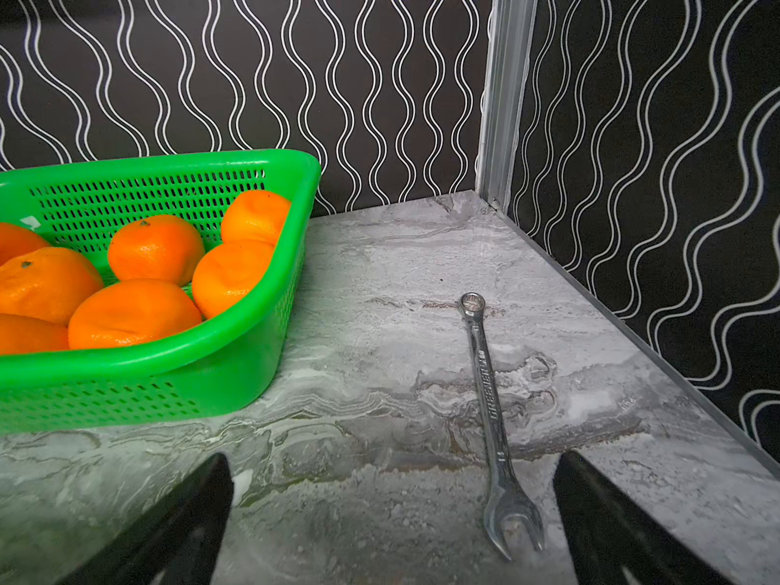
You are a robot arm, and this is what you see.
How deep is the steel wrench near (490, 404) relative to the fingertips, in the gripper's pointing direction, in cm? Number only.
10.8

